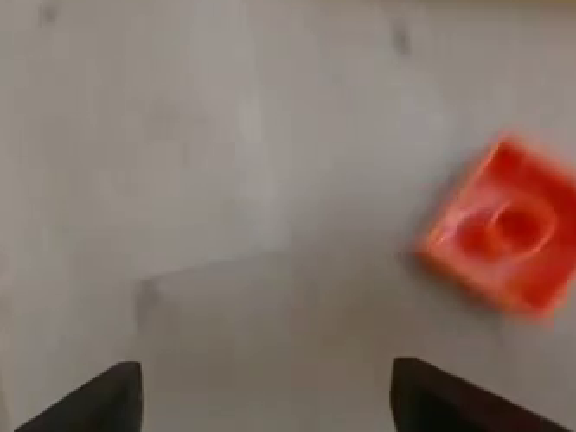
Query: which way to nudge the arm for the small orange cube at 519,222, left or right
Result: Right.
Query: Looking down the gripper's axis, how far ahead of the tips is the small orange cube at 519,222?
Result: Roughly 3.0cm.
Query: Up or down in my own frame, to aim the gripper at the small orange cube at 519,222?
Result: Up.
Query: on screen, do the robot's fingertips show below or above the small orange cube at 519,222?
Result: Below.
